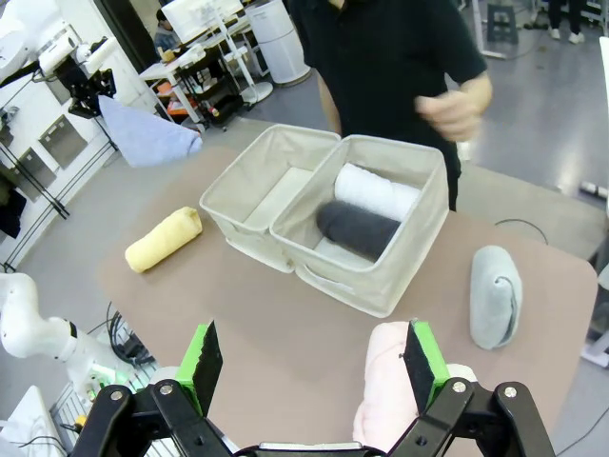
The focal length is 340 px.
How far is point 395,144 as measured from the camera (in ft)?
2.063

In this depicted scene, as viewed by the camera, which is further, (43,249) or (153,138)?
(43,249)

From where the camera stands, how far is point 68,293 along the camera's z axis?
2436 mm

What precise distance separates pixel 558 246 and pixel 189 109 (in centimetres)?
306.8

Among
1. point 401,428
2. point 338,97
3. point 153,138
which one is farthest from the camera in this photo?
point 338,97

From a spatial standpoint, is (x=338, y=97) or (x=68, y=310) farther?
(x=68, y=310)

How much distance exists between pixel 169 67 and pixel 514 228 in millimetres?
2914

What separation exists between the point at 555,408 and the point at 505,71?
2.833 meters

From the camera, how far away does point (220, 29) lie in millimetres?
2619

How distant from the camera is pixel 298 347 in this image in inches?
23.49

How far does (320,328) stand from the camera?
60.6 cm

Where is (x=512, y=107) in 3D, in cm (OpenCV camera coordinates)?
(148.6, -92.8, 204.5)

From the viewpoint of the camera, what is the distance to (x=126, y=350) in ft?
2.873

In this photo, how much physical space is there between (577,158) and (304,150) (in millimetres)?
1869

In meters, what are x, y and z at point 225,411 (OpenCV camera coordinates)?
(-0.143, 0.316, 0.562)

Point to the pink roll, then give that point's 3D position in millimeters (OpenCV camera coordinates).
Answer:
(395, 390), at (125, 212, 435)

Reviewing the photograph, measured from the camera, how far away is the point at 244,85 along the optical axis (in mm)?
3211

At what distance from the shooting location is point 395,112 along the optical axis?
71.9 centimetres
